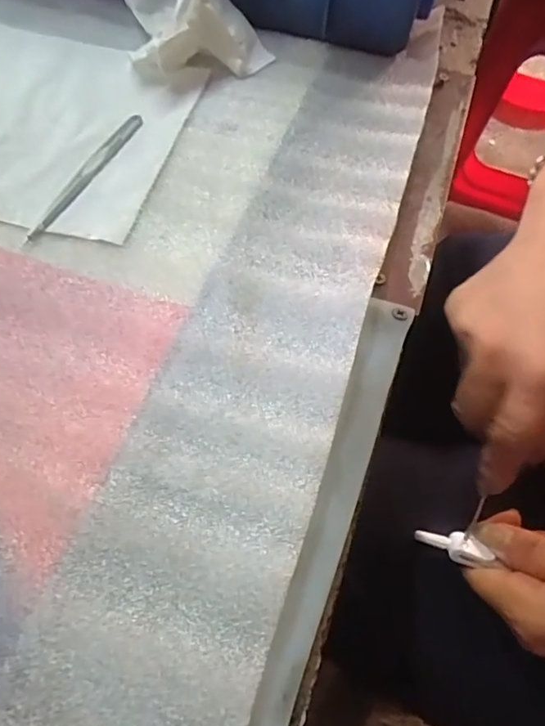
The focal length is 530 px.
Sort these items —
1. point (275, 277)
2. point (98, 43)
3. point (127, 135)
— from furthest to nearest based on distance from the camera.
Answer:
point (98, 43), point (127, 135), point (275, 277)

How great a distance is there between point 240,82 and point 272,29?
5.8 cm

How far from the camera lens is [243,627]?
0.573ft

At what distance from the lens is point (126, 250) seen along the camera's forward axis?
0.268 m

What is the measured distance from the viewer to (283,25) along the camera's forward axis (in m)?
0.365

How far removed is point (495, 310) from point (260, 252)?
11.2 centimetres

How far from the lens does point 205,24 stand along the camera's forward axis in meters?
0.322

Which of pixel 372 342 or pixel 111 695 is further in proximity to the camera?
pixel 372 342

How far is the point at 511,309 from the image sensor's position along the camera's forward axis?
0.227 metres

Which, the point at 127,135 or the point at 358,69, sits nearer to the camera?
the point at 127,135

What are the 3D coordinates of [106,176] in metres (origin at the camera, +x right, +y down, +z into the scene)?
(-0.091, -0.102, 0.294)

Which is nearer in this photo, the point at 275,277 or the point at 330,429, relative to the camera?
the point at 330,429

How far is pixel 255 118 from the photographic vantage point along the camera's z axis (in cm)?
31.9

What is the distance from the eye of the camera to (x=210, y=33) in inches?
12.81

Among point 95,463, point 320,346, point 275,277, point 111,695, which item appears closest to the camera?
point 111,695

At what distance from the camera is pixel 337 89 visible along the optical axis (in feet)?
1.110

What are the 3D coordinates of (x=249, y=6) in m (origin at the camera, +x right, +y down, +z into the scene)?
(-0.015, -0.237, 0.359)

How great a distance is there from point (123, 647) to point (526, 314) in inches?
7.84

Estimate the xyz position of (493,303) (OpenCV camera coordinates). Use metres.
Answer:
(0.097, -0.026, 0.233)

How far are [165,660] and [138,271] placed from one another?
6.67 inches

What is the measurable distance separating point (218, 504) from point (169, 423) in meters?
0.040

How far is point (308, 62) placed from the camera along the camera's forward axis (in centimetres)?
35.2

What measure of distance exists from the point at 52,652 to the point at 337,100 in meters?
0.321
